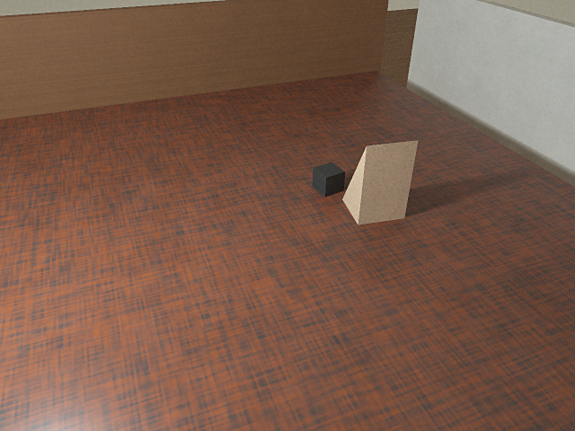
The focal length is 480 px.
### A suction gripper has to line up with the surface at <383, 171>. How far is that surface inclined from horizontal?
approximately 90 deg

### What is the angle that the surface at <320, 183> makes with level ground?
approximately 90 deg

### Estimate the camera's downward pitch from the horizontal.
approximately 35 deg

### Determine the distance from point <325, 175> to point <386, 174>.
approximately 11.6 centimeters

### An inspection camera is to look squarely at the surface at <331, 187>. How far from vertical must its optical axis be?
approximately 90 deg

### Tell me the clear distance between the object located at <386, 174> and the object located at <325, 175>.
approximately 1.9 centimeters

